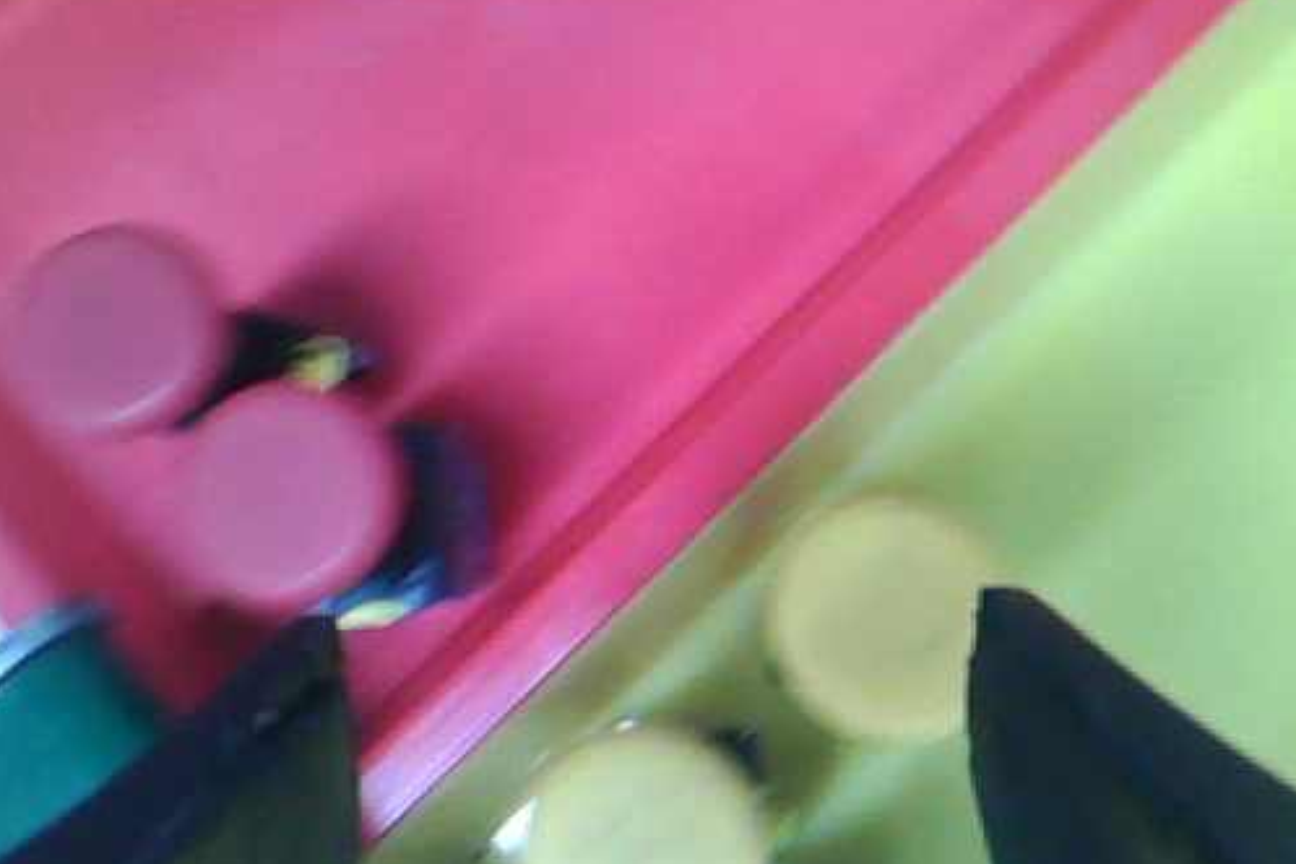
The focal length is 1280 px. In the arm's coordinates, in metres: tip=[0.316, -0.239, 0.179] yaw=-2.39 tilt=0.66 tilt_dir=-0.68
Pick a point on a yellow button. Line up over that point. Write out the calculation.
Yellow button: pixel (870, 628)
Spot straight below the gripper: (755, 718)
Offset right in the image ≈ 0.022 m
Offset up in the image ≈ 0.012 m
Image right, in the arm's axes = (cos(yaw), sin(yaw)) = (cos(-2.39), sin(-2.39)) = (-0.731, -0.683)
Image up, in the arm's axes = (-sin(yaw), cos(yaw)) = (0.683, -0.731)
Move = offset right * image right + offset up * image up = 0.022 * (-0.731, -0.683) + 0.012 * (0.683, -0.731) = (-0.008, -0.024) m
New position = tip + move = (0.316, -0.239) + (-0.008, -0.024) = (0.308, -0.263) m
Distance to move = sqrt((-0.008)^2 + (-0.024)^2) = 0.025 m
Lined up already (within 0.02 m)? 0.025 >= 0.02, so no
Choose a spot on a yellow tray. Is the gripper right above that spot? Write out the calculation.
Yellow tray: pixel (1201, 394)
Spot straight below the gripper: (755, 718)
Offset right in the image ≈ 0.097 m
Offset up in the image ≈ 0.064 m
Image right, in the arm's axes = (cos(yaw), sin(yaw)) = (cos(-2.39), sin(-2.39)) = (-0.731, -0.683)
Image up, in the arm's axes = (-sin(yaw), cos(yaw)) = (0.683, -0.731)
Move = offset right * image right + offset up * image up = 0.097 * (-0.731, -0.683) + 0.064 * (0.683, -0.731) = (-0.027, -0.113) m
New position = tip + move = (0.316, -0.239) + (-0.027, -0.113) = (0.289, -0.352) m
Distance to move = sqrt((-0.027)^2 + (-0.113)^2) = 0.116 m
Lined up (within 0.02 m)? 0.116 >= 0.02, so no
